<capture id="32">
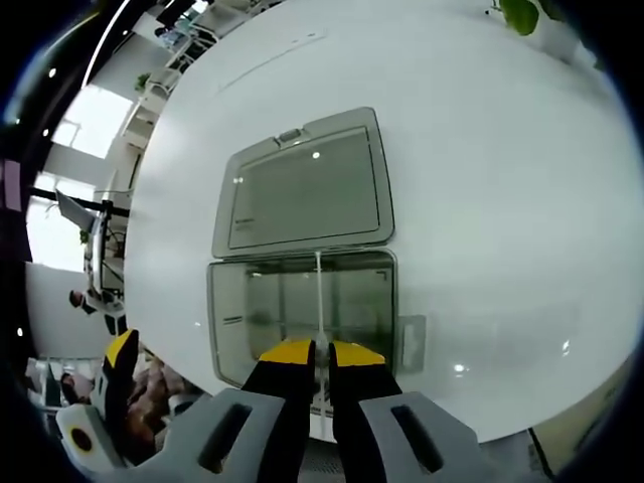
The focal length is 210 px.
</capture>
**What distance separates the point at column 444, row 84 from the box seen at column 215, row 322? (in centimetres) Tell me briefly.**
Just about 32.8 centimeters.

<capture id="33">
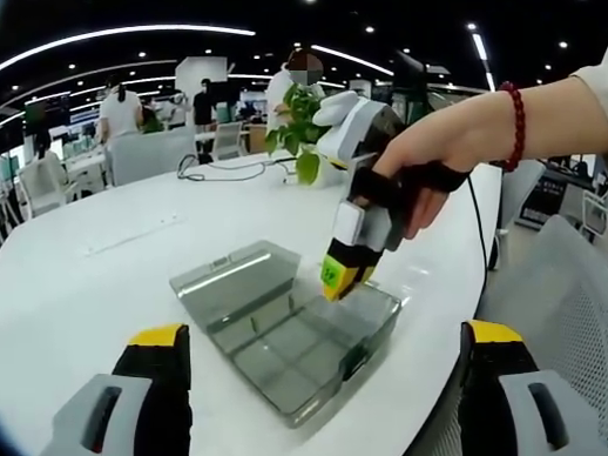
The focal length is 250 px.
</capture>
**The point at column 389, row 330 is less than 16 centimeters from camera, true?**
no

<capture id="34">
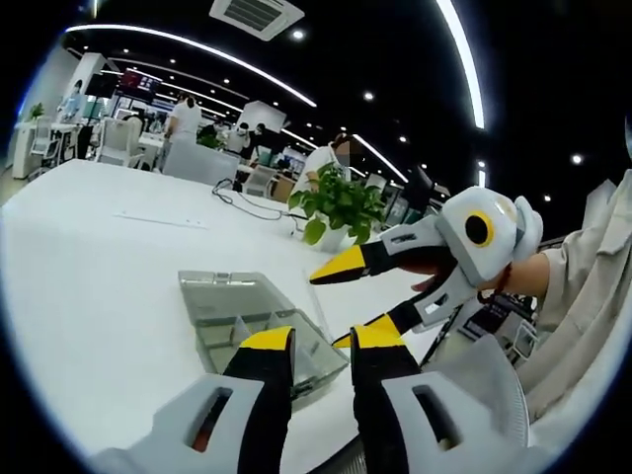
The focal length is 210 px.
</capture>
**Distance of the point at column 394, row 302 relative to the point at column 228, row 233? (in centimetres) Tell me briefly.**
They're about 52.3 centimeters apart.

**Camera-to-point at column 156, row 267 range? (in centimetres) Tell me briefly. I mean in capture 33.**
Looks like 35.5 centimeters.

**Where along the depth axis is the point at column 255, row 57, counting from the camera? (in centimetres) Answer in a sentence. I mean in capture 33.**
The camera is 482.4 centimeters from the point at column 255, row 57.

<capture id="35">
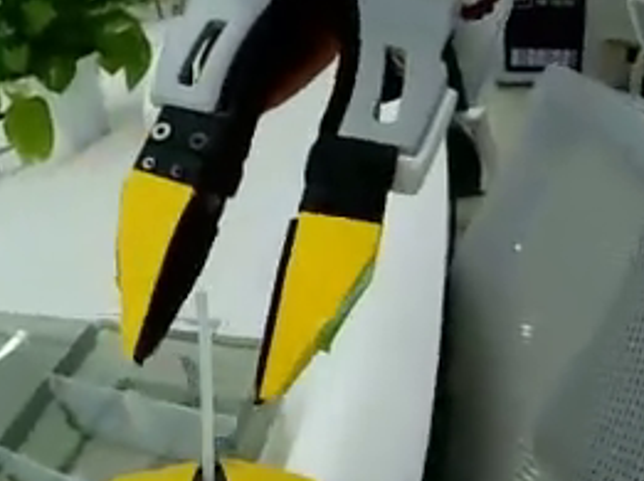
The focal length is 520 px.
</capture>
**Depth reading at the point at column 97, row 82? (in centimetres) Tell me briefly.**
It's 68.3 centimeters away.

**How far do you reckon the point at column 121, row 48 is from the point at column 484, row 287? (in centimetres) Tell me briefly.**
Straight line: 54.8 centimeters.

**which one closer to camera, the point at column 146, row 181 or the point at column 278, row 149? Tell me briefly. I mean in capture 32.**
The point at column 278, row 149 is nearer the lens.

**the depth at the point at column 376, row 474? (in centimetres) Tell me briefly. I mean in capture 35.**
23.5 centimeters.

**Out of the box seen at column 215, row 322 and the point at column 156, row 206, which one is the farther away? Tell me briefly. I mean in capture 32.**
The point at column 156, row 206 is farther.

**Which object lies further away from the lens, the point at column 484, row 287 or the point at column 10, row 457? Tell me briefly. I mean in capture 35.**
The point at column 484, row 287 is deeper.

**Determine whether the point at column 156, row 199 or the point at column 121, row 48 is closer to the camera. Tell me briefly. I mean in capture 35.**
The point at column 156, row 199, it seems.

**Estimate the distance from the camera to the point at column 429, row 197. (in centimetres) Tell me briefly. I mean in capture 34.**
I'd say 192.8 centimeters.

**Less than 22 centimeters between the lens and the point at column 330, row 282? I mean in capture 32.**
yes

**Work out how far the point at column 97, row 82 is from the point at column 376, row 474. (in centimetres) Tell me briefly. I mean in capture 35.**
Estimated: 66.7 centimeters.

